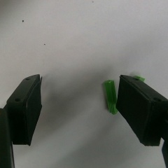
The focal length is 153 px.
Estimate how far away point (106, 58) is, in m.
0.11
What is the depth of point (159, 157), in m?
0.12
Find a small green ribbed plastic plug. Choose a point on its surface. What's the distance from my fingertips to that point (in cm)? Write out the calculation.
Where the fingertips would meet: at (78, 86), depth ≈ 11.2 cm
Small green ribbed plastic plug: at (110, 96), depth ≈ 11.5 cm
Ahead = object depth - fingertip depth = 11.5 - 11.2 = 0.3 cm
Right of the fingertips ≈ 2.5 cm
Down from the fingertips ≈ 0.7 cm
Straight-line distance = √(ahead² + right² + down²) = √(0.3² + 2.5² + 0.7²) = 2.6 cm
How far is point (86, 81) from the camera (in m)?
0.12
